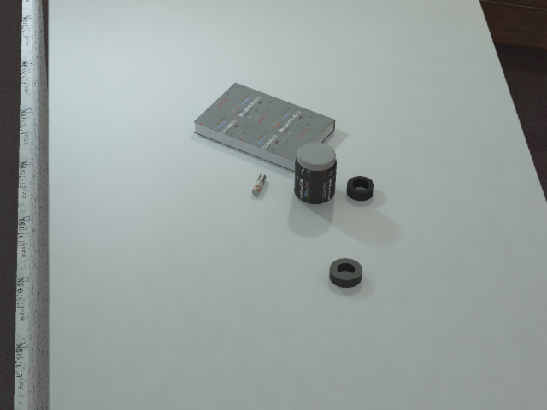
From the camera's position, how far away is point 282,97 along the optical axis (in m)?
3.571

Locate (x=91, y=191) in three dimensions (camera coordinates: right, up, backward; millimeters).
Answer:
(-339, 25, -3327)

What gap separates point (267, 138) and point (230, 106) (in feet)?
0.412

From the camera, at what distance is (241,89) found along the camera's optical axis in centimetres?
354.4

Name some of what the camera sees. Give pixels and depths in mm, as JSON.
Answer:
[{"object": "book", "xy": [262, 125], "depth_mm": 3456}]

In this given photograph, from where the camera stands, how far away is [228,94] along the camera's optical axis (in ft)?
11.581

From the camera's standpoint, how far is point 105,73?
361.6cm

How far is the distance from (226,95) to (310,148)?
12.08 inches

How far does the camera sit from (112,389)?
293.5 cm

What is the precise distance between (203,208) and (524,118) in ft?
4.922

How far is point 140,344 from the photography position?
301.8 centimetres

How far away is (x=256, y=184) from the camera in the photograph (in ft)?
10.946

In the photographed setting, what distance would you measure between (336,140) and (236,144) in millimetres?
197

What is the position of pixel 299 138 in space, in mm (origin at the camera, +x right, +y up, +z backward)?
(50, 127, -3426)

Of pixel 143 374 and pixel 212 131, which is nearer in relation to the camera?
pixel 143 374

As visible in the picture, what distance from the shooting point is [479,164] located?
3.424m

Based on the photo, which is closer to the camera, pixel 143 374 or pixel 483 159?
pixel 143 374
